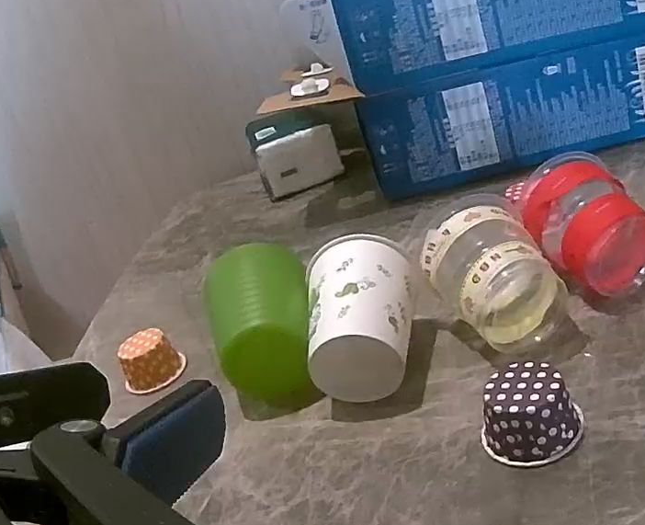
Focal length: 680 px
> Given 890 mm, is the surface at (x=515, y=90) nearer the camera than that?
Yes
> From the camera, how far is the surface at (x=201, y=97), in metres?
Somewhere near 0.825 m.
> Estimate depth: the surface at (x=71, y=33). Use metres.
0.797 m, roughly.
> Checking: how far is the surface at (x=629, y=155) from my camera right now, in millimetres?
Somewhere near 545 mm.
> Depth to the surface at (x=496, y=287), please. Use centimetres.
Close to 34.3 cm.
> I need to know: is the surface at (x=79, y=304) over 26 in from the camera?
Yes
